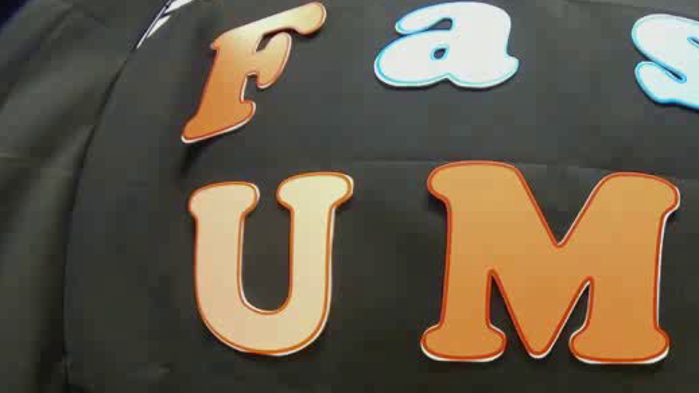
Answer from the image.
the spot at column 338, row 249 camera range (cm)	66.1
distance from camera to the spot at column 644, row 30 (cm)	60.7
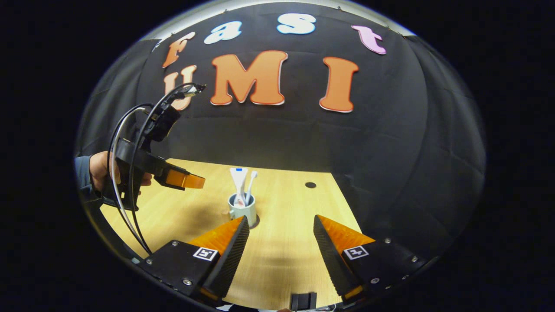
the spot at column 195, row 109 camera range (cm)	60.5
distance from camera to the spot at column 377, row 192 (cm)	59.1
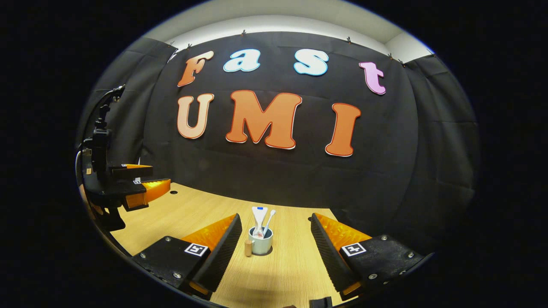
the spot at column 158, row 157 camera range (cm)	76.8
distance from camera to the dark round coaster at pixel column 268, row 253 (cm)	35.8
